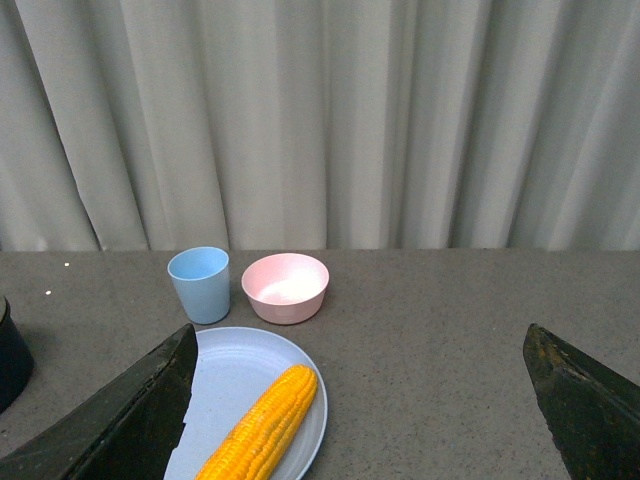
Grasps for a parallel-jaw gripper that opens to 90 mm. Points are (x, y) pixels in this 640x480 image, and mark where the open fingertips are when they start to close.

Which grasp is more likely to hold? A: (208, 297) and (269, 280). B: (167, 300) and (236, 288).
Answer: B

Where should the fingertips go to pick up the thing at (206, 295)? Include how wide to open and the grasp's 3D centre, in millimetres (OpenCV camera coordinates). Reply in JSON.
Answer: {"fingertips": [[173, 303], [237, 286]], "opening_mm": 84, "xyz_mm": [-148, 65, 516]}

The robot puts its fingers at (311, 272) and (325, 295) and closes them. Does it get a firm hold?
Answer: No

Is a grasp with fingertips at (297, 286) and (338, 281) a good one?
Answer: Yes

